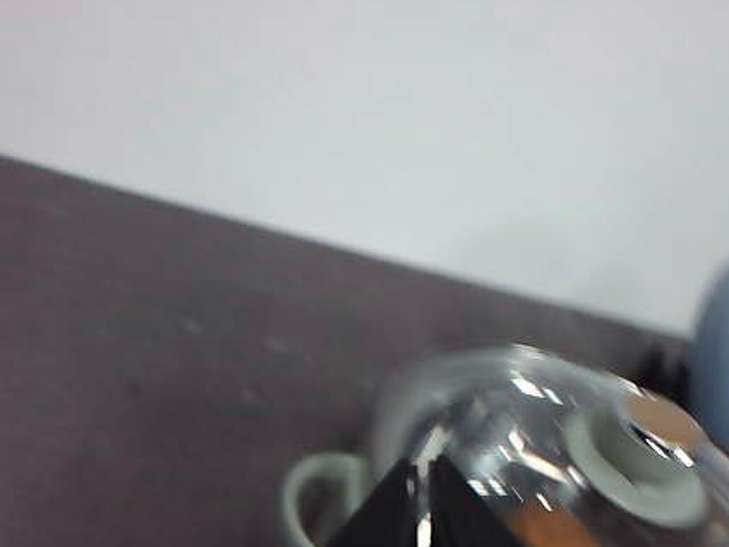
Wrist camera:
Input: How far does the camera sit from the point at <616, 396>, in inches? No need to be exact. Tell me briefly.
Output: The z-distance from the camera to the point at <616, 396> is 18 in.
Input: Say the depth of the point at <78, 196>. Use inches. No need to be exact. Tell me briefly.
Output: Relative to the camera, the point at <78, 196> sits at a depth of 30 in.
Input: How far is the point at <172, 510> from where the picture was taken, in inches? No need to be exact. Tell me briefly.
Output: From the viewpoint of this photo, the point at <172, 510> is 19 in away.
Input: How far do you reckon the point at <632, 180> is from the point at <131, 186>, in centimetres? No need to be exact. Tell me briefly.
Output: Measured point to point, the point at <632, 180> and the point at <131, 186> are 51 cm apart.
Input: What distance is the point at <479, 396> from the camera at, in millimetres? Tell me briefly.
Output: Looking through the camera, the point at <479, 396> is about 437 mm away.
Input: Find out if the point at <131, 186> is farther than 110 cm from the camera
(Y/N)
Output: N.
